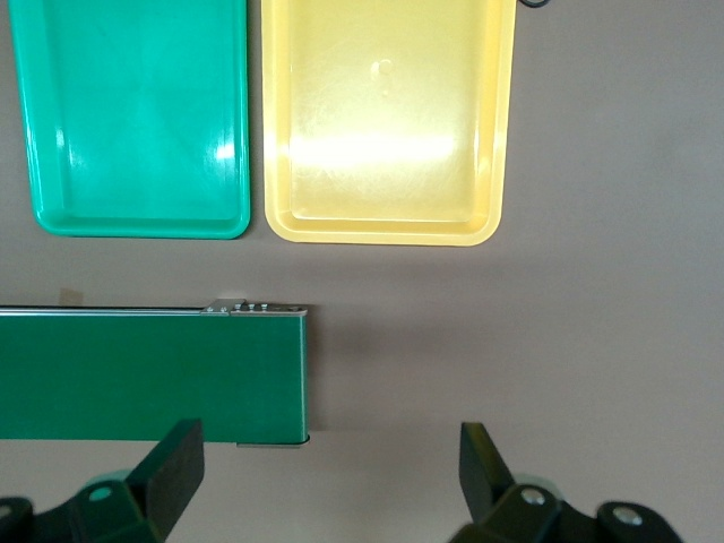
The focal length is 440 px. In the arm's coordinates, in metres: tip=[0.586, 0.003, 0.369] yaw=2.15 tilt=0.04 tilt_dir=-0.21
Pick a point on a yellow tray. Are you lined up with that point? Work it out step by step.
Yellow tray: pixel (388, 91)
Going straight down, the gripper lands at: (361, 278)
Gap right in the image ≈ 0.034 m
Gap up in the image ≈ 0.216 m
Image right, in the arm's axes = (cos(yaw), sin(yaw)) = (cos(2.15), sin(2.15)) = (-0.547, 0.837)
Image up, in the arm's axes = (-sin(yaw), cos(yaw)) = (-0.837, -0.547)
Move = gap right × image right + gap up × image up = 0.034 × (-0.547, 0.837) + 0.216 × (-0.837, -0.547) = (-0.199, -0.090) m
Target = tip + move = (0.586, 0.003) + (-0.199, -0.090) = (0.387, -0.087) m
Distance to move = √((-0.199)² + (-0.090)²) = 0.218 m
Lined up (within 0.02 m)? 0.218 ≥ 0.02, so no
